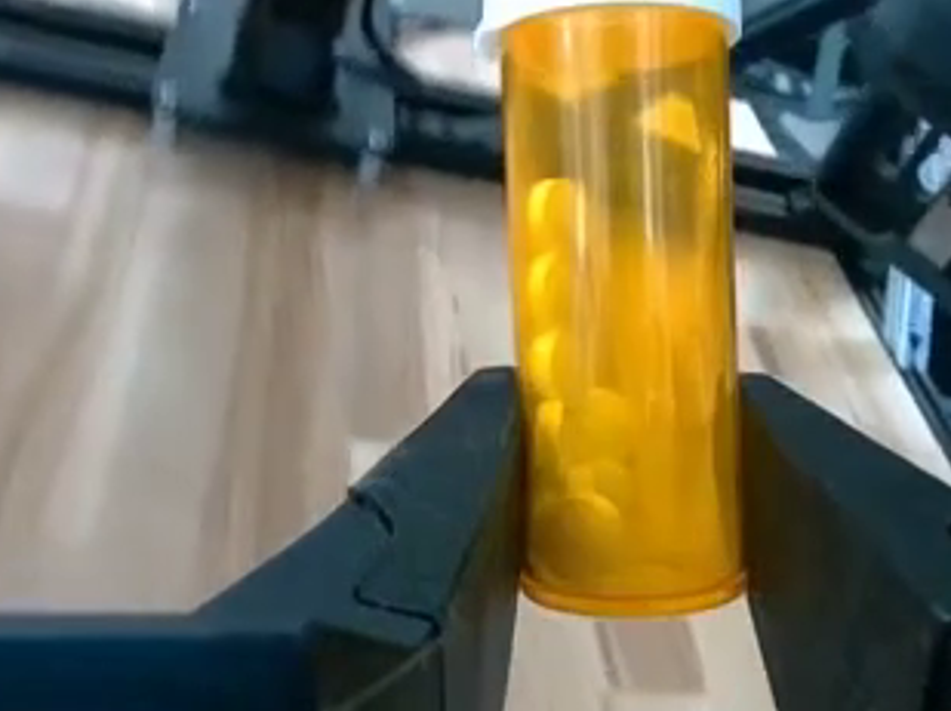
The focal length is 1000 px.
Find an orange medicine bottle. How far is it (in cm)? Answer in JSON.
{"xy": [623, 306], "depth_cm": 9.5}
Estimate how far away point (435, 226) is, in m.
0.53
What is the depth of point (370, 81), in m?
0.56
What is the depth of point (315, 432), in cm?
39.7
